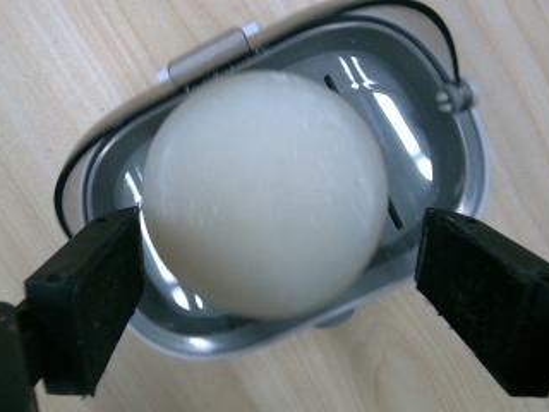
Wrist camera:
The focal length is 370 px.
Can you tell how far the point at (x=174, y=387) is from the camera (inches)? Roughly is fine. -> 7 in.
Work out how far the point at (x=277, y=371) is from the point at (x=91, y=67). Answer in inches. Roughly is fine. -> 6 in.
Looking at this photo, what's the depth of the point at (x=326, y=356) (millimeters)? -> 175 mm.
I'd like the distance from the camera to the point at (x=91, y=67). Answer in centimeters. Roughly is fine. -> 15 cm.
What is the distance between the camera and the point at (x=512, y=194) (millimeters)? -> 170 mm.
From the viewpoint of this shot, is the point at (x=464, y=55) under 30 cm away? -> Yes.
